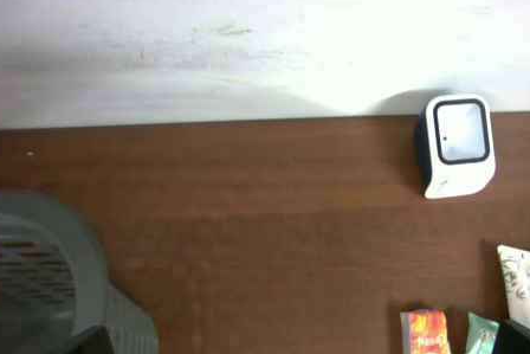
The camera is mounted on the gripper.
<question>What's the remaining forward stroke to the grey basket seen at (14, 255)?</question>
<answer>About 167 mm along the axis.</answer>
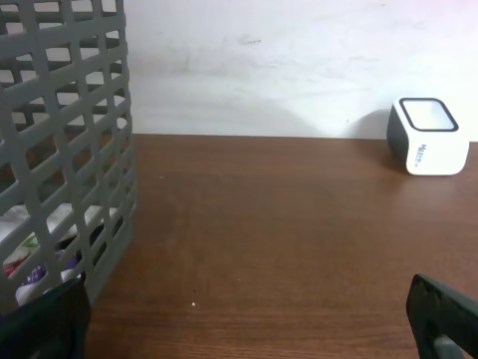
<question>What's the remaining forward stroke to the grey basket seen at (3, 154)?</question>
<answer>About 73 mm along the axis.</answer>
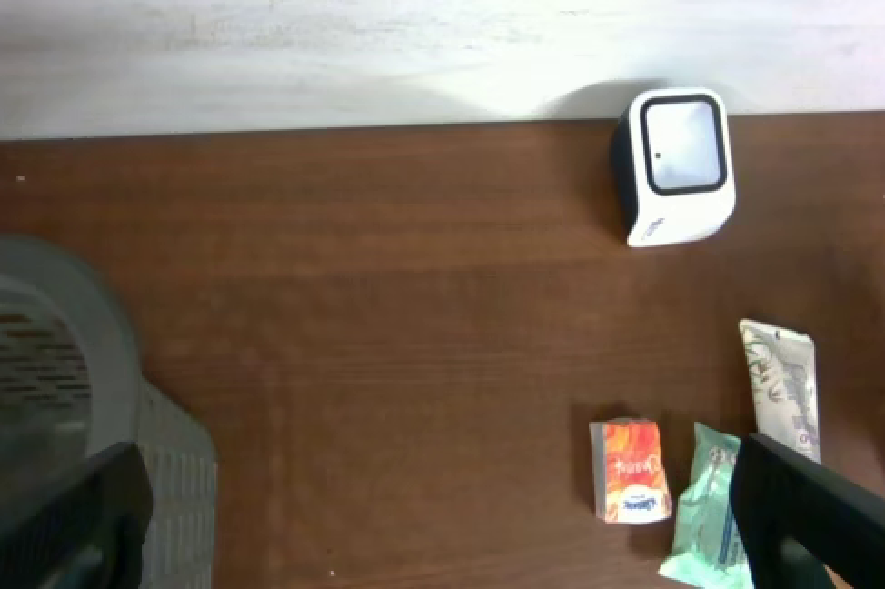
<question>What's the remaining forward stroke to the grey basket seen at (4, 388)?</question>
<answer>About 246 mm along the axis.</answer>
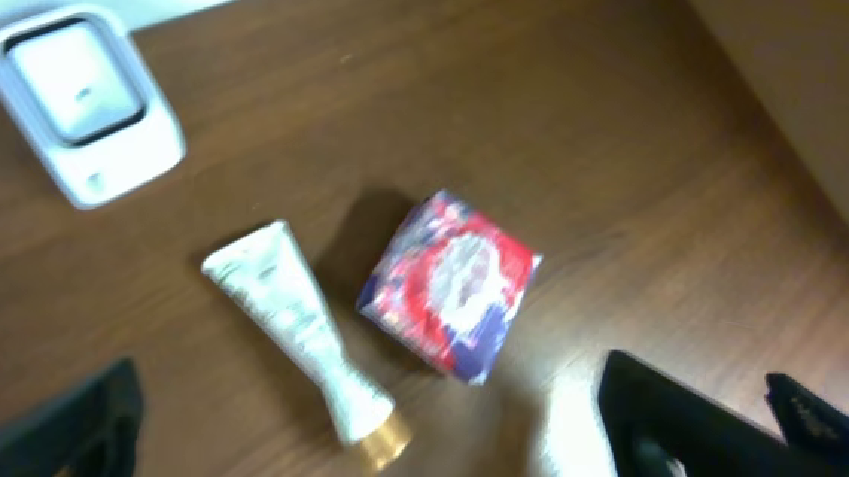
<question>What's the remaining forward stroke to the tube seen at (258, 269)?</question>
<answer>About 269 mm along the axis.</answer>
